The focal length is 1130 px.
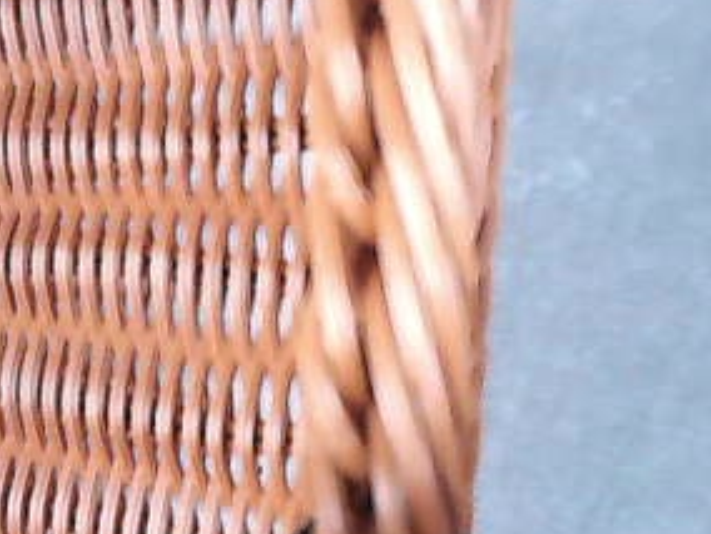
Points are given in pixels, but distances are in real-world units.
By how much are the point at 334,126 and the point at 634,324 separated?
1.258 feet

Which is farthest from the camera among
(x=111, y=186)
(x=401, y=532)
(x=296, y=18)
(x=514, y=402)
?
(x=514, y=402)

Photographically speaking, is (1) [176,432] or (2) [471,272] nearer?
(2) [471,272]

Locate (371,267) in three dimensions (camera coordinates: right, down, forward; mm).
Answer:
(1, 0, 89)

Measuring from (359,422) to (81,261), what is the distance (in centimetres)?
10.3

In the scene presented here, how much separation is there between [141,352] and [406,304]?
0.09 m

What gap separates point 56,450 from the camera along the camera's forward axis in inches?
7.16

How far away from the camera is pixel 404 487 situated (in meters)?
0.09

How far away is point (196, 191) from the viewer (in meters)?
0.17

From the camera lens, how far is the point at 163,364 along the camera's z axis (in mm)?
168

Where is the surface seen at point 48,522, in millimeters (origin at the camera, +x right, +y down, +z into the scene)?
(-49, 41, 182)

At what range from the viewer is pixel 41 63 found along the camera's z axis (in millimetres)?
189

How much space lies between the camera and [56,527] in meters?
0.18

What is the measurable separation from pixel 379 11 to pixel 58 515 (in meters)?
0.12

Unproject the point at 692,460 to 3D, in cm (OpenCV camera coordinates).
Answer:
(13.1, 7.5, 43.1)

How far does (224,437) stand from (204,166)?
0.04 metres

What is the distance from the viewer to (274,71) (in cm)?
15.8

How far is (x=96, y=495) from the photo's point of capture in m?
0.18

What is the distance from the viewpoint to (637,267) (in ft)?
1.51

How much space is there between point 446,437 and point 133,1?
111mm

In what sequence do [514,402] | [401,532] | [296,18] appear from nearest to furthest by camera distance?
1. [401,532]
2. [296,18]
3. [514,402]

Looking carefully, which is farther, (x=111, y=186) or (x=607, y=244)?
(x=607, y=244)
